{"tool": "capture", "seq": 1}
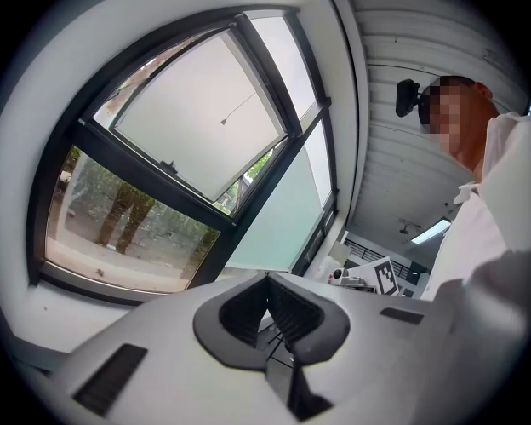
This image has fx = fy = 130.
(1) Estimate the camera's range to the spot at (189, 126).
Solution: 0.574 metres
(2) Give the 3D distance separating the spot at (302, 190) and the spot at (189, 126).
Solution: 1.255 metres
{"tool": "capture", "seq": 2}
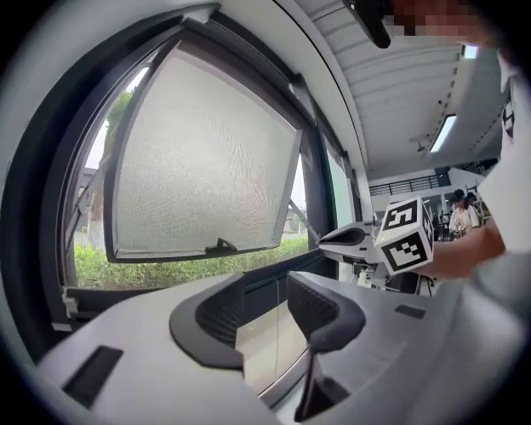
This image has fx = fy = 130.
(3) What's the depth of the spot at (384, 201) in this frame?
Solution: 2.269 metres
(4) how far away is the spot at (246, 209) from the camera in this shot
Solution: 0.615 metres
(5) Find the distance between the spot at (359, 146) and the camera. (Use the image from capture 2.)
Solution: 1.882 metres
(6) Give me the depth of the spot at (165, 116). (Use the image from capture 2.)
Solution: 0.296 metres
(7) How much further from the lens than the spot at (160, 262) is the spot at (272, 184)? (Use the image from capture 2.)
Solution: 0.349 metres
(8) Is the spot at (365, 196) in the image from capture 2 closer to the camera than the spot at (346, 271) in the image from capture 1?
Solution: no
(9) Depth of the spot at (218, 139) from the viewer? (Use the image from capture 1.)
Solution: 0.708 metres
